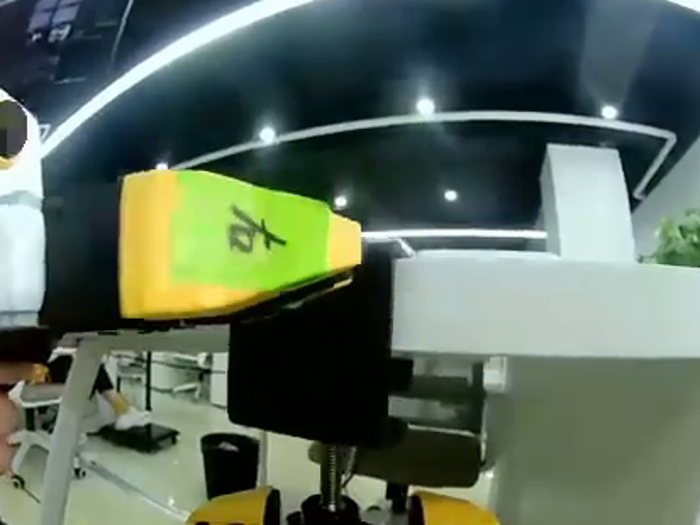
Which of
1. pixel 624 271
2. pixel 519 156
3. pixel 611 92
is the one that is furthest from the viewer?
pixel 519 156

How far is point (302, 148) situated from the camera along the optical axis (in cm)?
400.5

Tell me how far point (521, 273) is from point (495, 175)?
173.35 inches

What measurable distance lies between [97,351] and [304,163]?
400.6 cm

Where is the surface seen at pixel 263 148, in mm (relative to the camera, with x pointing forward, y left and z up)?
(4028, 1008, 1383)

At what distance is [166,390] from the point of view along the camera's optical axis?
10.402ft

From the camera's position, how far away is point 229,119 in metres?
3.465

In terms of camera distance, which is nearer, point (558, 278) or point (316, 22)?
point (558, 278)

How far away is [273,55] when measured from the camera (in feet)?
8.650

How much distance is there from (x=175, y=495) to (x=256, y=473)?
41.2cm

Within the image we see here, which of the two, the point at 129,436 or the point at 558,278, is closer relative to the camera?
the point at 558,278

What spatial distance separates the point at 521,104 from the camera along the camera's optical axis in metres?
2.813

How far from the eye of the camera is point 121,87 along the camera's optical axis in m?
2.277

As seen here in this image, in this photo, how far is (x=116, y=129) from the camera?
3354 mm

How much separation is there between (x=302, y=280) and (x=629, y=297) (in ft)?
0.257

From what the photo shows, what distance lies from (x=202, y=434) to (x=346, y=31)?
317.0 cm

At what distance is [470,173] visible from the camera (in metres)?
4.073

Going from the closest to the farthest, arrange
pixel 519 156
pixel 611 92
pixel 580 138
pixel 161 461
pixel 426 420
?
pixel 426 420 → pixel 161 461 → pixel 611 92 → pixel 580 138 → pixel 519 156

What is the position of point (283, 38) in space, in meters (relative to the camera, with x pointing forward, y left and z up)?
(2.453, 0.518, 1.843)

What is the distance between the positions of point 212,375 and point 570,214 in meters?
3.633

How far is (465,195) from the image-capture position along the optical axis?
4556mm

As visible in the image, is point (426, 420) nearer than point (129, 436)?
Yes

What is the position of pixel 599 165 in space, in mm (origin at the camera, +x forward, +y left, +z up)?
(2650, -2269, 1005)
